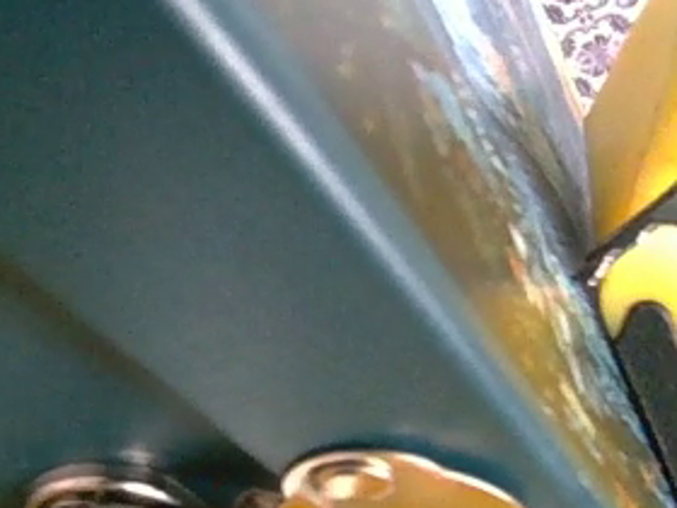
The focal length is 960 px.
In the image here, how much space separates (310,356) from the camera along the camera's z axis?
5.1 cm

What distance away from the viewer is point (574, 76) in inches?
27.99

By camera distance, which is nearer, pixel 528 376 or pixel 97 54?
pixel 97 54

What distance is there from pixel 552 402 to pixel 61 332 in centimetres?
3.1

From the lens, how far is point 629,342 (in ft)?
0.328

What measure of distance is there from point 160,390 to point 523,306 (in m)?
0.024

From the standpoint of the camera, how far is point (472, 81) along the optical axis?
0.082 metres

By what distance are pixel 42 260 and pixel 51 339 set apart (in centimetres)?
1.2

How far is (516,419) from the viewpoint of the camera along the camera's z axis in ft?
0.188

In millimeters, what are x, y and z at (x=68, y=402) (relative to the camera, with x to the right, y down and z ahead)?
(-17, 9, 59)

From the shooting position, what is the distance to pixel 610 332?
0.333 feet

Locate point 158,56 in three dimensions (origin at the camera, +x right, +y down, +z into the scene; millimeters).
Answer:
(-7, -8, 37)

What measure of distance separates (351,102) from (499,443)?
0.024 m

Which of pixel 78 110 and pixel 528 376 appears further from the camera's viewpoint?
pixel 528 376

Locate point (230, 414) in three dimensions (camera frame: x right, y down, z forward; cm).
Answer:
(-0.6, 0.9, 5.4)

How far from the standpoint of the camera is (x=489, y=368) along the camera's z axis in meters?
0.054

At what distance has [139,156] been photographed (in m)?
0.040

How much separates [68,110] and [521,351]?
33 millimetres

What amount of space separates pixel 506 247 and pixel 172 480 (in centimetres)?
2.8

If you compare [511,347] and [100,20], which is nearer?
[100,20]

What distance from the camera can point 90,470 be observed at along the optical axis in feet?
0.209
